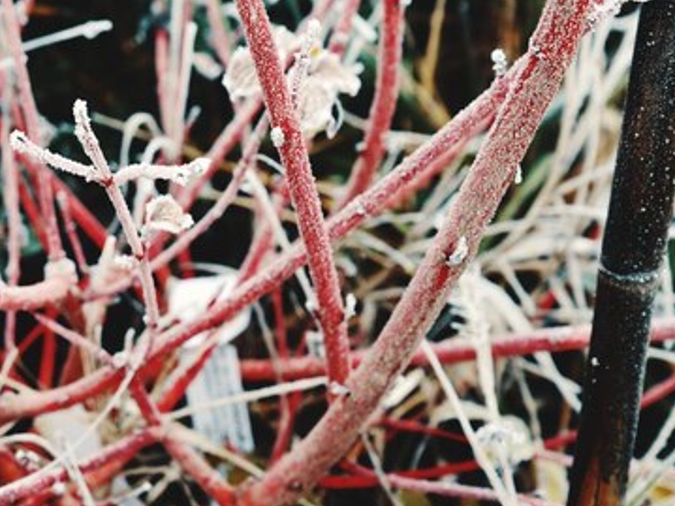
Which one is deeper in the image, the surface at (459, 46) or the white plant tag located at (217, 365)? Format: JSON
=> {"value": "surface at (459, 46)"}
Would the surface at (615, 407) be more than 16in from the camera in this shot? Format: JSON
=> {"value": true}
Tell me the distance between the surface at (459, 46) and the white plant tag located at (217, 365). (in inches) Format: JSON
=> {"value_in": 12.6}
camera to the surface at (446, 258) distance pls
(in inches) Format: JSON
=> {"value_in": 20.1}
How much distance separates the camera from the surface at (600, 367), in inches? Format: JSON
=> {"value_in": 21.9}
